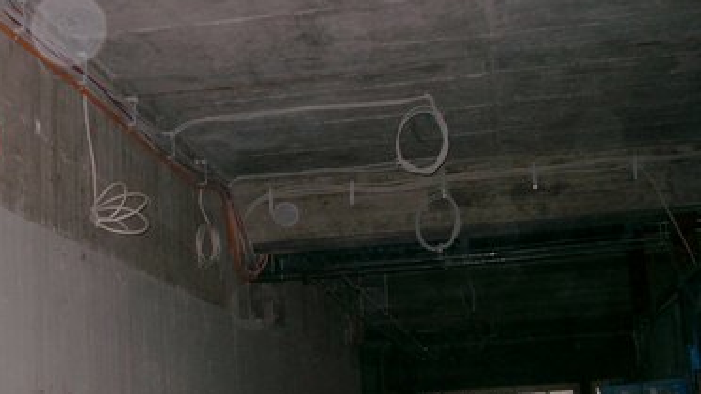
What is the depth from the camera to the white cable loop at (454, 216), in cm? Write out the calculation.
Edge pixels: (440, 190), (440, 255)
Real size across the view ≈ 36.0 cm
Apparent size = 255 - 190 = 65 px
Focal length ≈ 1210 px
Distance = focal length · real size / apparent size = 1210 · 36.0 / 65 = 670.2 cm
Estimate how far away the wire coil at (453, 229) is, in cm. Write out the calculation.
Edge pixels: (441, 188), (441, 255)
Real size across the view ≈ 36.9 cm
Apparent size = 255 - 188 = 67 px
Distance = focal length · real size / apparent size = 1210 · 36.9 / 67 = 666.4 cm
